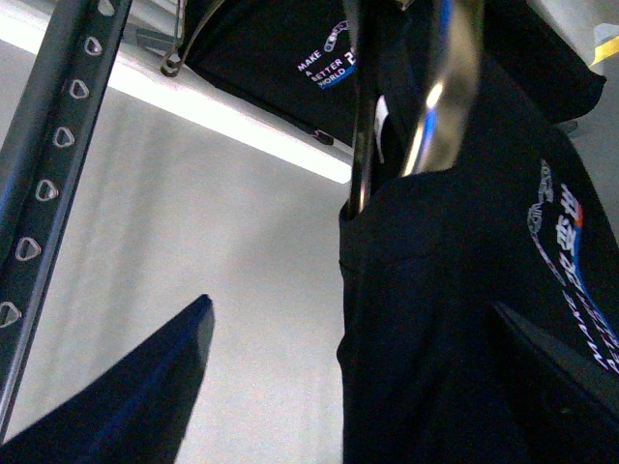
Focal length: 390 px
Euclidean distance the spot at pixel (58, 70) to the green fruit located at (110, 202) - green fruit not found
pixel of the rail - (47, 193)
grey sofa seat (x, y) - no grey sofa seat visible
